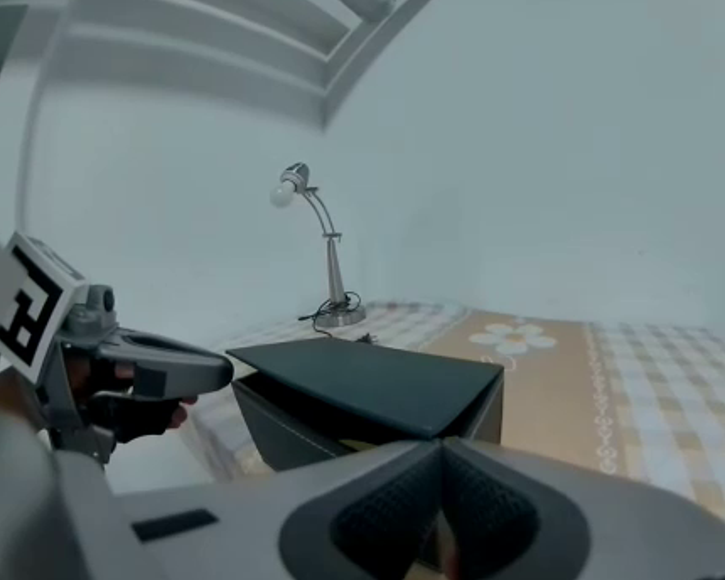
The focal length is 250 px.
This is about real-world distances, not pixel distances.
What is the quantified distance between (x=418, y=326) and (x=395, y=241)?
33.0 centimetres

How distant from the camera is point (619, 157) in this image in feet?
1.169

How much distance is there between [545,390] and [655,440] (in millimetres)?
148

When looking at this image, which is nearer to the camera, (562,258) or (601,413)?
(601,413)

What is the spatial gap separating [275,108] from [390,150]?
0.456m

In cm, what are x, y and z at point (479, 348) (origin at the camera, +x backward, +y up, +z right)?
(-42.6, -10.8, 21.5)

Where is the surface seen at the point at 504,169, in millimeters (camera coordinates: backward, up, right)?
(-555, 325, 347)

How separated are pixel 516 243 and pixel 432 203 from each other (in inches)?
10.87

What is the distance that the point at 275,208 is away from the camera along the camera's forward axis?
874 mm

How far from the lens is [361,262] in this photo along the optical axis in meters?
0.938

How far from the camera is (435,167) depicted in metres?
0.689

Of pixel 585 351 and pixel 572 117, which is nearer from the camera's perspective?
pixel 585 351

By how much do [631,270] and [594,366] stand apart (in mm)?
332

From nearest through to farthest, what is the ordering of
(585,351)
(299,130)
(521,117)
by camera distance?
(585,351), (521,117), (299,130)

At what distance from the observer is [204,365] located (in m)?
0.195

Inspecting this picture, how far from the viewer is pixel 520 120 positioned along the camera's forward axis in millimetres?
505

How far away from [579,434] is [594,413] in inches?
1.74

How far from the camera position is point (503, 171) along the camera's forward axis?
55.9cm

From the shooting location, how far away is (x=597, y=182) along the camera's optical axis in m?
0.403

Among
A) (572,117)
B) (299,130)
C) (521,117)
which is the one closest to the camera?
(572,117)

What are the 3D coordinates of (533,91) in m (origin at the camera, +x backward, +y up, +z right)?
(-0.466, 0.532, 0.393)

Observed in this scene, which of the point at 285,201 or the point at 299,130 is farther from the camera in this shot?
the point at 299,130

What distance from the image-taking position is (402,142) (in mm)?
753
